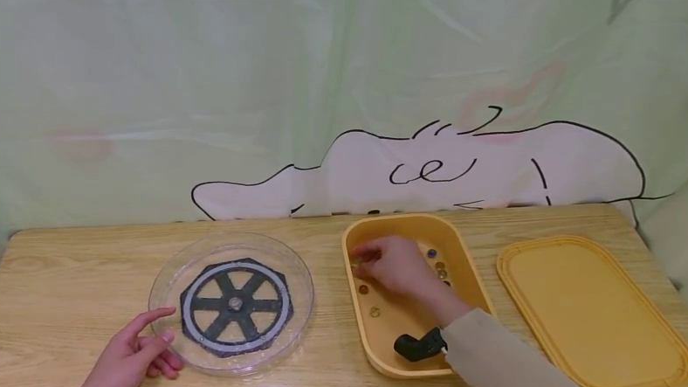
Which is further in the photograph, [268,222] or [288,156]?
[268,222]

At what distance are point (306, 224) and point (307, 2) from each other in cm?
39.6

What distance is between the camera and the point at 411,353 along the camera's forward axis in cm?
48.1

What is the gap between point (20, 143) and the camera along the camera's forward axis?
18.61 inches

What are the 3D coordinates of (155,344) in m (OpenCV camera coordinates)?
(-0.229, 0.204, 0.467)

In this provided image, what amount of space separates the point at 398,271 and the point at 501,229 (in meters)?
0.254

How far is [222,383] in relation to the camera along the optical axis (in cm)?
49.3

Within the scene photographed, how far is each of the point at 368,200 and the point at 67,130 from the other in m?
0.432

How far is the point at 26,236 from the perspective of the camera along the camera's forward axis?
62.6 cm

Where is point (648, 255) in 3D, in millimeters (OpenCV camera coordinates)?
(444, 106, 683)

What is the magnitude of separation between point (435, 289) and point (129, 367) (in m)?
0.372

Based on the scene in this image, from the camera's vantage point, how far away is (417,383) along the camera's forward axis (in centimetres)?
51.5

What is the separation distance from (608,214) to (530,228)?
13.8 cm

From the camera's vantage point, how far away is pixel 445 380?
0.517m

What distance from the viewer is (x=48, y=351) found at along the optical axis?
504 millimetres

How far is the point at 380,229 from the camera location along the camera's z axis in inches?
24.13

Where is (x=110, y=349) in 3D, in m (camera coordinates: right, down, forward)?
(-0.281, 0.209, 0.454)

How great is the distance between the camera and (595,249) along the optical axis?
67.8cm

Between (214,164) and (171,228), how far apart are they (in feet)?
0.614
